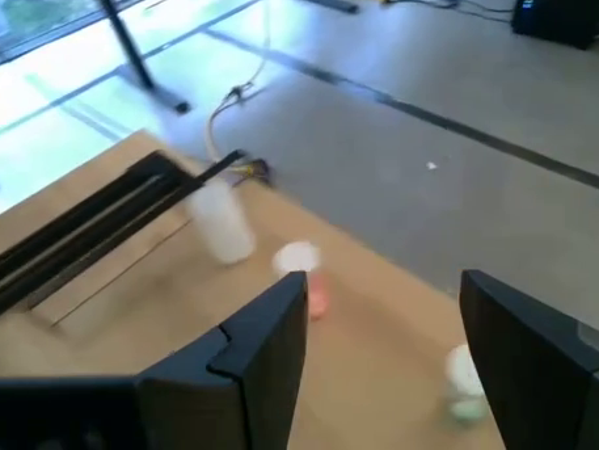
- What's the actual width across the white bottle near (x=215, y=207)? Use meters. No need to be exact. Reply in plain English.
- The white bottle near (x=215, y=207) has a width of 0.03 m.
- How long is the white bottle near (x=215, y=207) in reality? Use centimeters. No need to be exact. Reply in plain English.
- The real-world length of the white bottle near (x=215, y=207) comes to approximately 7 cm.
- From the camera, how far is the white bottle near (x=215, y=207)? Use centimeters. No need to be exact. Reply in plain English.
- The distance between the lens and the white bottle near (x=215, y=207) is 31 cm.
